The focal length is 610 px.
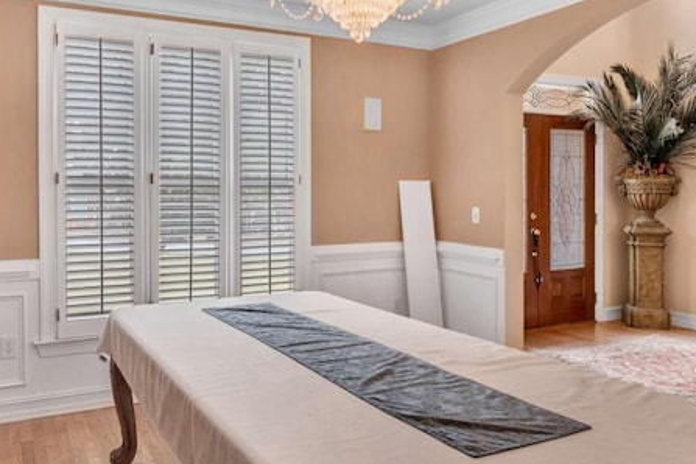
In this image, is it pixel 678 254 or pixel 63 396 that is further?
pixel 678 254

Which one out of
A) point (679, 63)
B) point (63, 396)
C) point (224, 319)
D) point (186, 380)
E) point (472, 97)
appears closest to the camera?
point (186, 380)

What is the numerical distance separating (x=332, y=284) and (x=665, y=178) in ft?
11.7

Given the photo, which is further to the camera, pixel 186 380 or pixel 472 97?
pixel 472 97

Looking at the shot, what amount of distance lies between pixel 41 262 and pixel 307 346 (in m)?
2.19

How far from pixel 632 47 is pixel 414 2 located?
3324 millimetres

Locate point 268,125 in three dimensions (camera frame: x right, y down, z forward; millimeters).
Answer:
(-559, -749, 4195)

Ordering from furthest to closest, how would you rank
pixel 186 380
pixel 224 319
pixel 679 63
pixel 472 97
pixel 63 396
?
pixel 679 63 → pixel 472 97 → pixel 63 396 → pixel 224 319 → pixel 186 380

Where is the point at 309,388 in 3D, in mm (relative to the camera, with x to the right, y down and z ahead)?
(-113, 448, 1755)

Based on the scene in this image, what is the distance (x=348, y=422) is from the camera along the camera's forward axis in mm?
1511

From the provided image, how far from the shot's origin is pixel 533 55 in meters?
3.97

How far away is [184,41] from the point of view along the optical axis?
3867 millimetres

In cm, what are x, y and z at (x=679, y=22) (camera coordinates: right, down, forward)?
(338, -214, 625)

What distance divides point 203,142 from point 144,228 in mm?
681

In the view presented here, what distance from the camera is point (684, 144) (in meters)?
5.84

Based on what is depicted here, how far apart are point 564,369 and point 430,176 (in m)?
3.10

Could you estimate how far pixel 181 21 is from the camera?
3.89m

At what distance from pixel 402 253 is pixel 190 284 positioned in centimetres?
170

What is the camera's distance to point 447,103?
4750 mm

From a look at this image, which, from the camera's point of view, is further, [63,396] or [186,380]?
[63,396]

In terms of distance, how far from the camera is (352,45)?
4502 millimetres

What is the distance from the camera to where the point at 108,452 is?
3.16 metres

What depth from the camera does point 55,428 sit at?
3.45 metres
